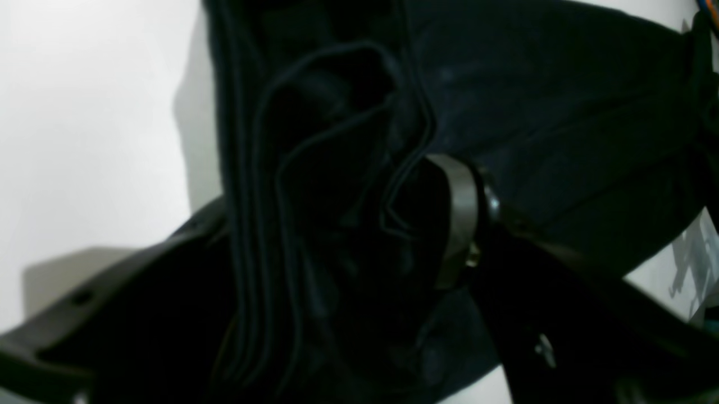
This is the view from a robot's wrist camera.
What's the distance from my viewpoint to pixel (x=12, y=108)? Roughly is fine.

0.08 m.

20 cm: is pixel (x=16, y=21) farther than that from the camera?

No.

